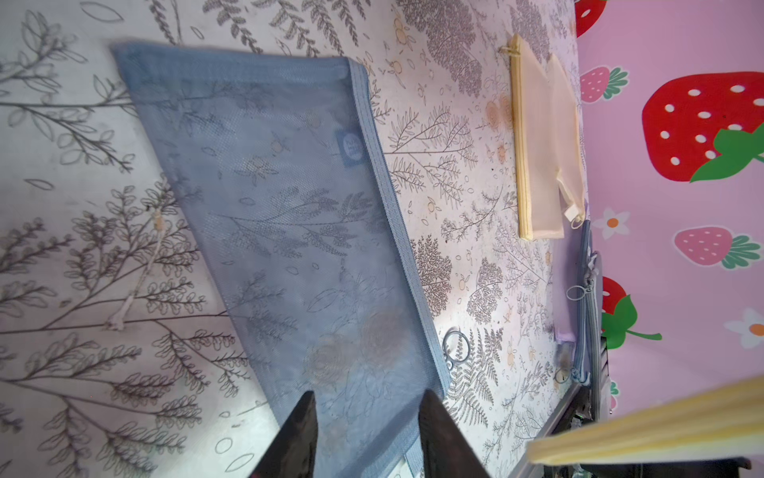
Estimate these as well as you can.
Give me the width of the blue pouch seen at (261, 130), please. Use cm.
The blue pouch seen at (261, 130) is approximately 11.1 cm in width.
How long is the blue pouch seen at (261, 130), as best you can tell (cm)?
End to end, the blue pouch seen at (261, 130) spans about 23.3 cm.
